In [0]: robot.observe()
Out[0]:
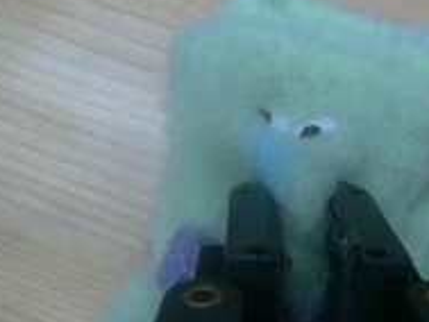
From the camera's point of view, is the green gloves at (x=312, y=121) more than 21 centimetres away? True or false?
false
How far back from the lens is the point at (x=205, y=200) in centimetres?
roughly 9.4 centimetres
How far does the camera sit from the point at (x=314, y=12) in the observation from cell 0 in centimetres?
roughly 10.3 centimetres
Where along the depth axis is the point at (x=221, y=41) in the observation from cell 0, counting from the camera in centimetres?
roughly 9.7 centimetres
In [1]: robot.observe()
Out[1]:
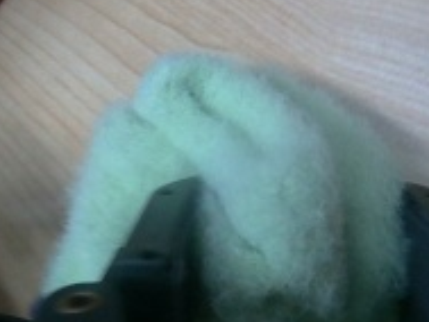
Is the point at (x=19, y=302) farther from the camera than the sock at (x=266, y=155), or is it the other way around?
the point at (x=19, y=302)
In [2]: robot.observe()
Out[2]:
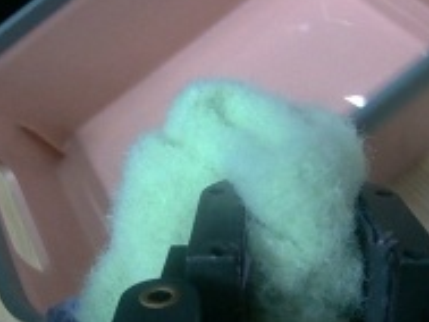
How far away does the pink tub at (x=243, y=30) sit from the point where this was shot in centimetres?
roughly 34.2 centimetres
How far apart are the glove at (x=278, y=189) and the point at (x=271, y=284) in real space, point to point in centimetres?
roughly 1.7 centimetres
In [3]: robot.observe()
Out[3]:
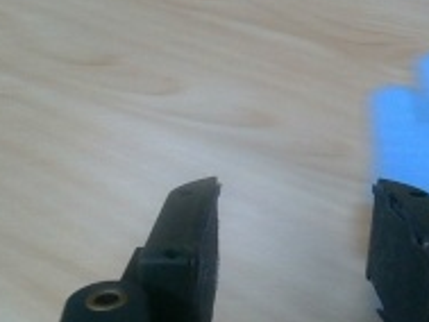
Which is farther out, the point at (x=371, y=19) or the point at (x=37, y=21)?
the point at (x=37, y=21)
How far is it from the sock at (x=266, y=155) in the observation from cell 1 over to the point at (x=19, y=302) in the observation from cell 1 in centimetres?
roughly 11.1 centimetres
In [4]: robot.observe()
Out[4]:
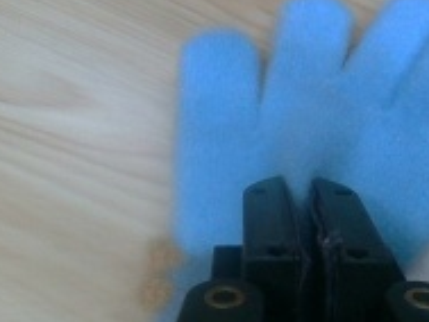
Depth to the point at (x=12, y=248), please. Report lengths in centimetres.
roughly 13.0 centimetres
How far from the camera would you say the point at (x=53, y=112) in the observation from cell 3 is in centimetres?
roughly 24.5 centimetres
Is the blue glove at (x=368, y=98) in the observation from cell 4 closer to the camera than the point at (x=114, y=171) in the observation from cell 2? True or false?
true
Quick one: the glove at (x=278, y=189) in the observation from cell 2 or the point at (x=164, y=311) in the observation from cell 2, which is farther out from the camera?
the glove at (x=278, y=189) in the observation from cell 2
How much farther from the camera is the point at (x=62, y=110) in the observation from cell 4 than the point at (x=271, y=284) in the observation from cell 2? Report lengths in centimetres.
6.2 centimetres
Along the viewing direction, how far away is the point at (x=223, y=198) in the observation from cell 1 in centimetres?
roughly 8.7 centimetres
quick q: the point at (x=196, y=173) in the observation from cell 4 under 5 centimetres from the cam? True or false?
false
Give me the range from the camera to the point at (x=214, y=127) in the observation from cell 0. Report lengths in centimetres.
roughly 9.4 centimetres
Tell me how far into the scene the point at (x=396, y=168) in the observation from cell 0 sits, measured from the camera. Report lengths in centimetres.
roughly 8.8 centimetres
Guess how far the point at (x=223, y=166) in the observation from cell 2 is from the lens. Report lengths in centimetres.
roughly 9.4 centimetres
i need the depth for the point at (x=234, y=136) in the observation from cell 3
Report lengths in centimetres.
roughly 21.6 centimetres
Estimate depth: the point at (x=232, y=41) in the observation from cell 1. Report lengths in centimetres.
roughly 15.2 centimetres
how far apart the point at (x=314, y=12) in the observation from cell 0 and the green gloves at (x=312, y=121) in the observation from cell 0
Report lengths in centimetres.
roughly 2.8 centimetres
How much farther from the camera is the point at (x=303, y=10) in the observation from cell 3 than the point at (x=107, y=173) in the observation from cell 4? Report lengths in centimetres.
11.7 centimetres
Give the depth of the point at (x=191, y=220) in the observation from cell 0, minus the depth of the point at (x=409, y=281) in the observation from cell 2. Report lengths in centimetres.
2.5 centimetres
